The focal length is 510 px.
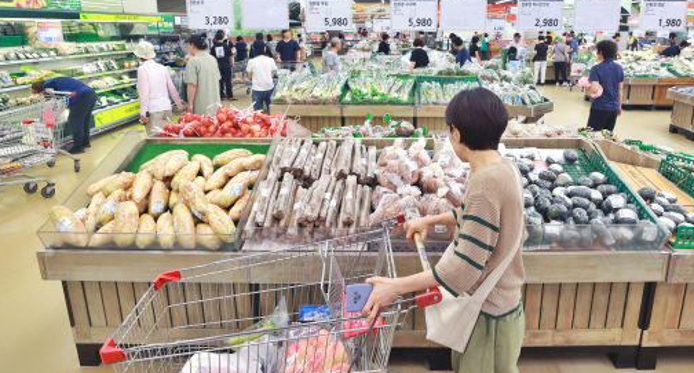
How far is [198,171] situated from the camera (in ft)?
10.7

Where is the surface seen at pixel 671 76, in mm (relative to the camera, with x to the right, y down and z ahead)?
(7285, -2475, 11020)

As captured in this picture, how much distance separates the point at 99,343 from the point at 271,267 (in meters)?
1.14

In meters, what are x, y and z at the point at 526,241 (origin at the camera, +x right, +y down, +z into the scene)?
(0.91, 0.28, 2.54)

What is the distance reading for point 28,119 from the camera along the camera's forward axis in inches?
239

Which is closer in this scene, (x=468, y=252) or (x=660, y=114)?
(x=468, y=252)

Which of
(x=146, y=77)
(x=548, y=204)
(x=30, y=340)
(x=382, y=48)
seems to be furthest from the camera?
(x=382, y=48)

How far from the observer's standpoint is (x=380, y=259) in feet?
6.78

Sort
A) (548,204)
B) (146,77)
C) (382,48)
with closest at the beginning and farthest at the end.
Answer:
(548,204)
(146,77)
(382,48)

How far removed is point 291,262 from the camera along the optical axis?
2575 millimetres

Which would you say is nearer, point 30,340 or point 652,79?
point 30,340

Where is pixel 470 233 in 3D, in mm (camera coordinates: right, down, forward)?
(388, 147, 1587)

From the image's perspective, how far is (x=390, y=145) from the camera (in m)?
3.71

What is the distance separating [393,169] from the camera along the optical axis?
10.2 feet

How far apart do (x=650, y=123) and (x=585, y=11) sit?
304cm

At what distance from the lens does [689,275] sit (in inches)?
98.2

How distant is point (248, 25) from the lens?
8424mm

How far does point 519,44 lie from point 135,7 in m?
12.2

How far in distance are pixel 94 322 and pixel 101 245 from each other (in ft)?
1.60

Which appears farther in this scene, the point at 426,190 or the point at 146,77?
the point at 146,77

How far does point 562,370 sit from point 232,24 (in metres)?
7.21

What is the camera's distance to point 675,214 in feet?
8.87

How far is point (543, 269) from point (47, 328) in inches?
120
